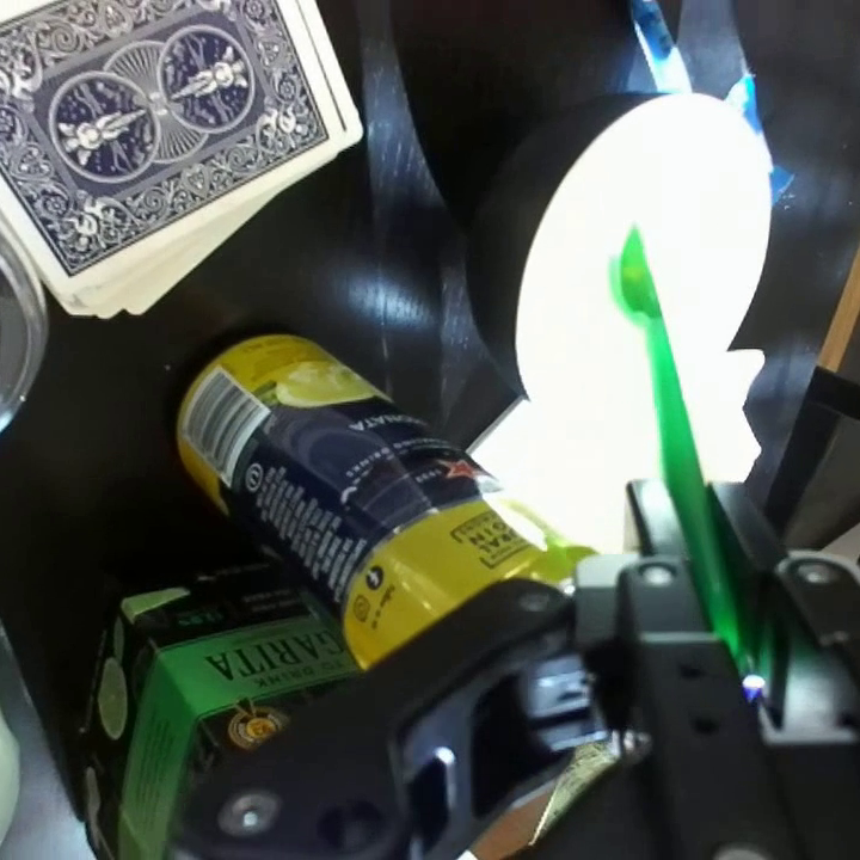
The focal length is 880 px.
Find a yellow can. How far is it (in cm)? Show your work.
Pixel: (329, 473)
Opposite edges: (307, 576), (424, 425)
Size in pixels = √((424 - 307)² + (576 - 425)²) = 191 px
Actual size ≈ 4.7 cm
Distance = focal length × actual size / size in pixels = 880 × 4.7 / 191 = 21.7 cm
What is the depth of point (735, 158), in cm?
27.8
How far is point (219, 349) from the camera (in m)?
0.264
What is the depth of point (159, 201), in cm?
22.2
